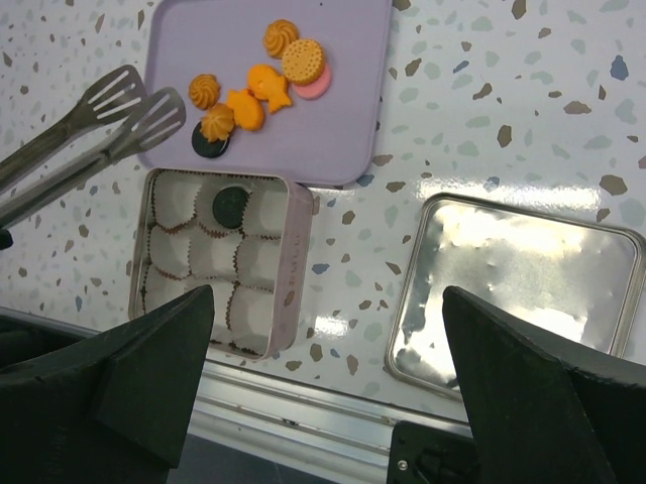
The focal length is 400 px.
how much further forward from fingertips to the nine paper cups at pixel 257,304
Answer:
5.7 in.
distance left right from fingers to the nine paper cups at pixel 257,304?
Answer:
Left: 3.0 in.
In which lateral direction, left or right, does the tin at pixel 294,273 sit relative to the gripper?
Answer:
Left.
distance from fingertips to the lilac tray at pixel 333,132?
Answer:
11.8 in.
How far ahead along the tool axis is the tin at pixel 294,273 from the TCP?
Answer:
6.2 in.
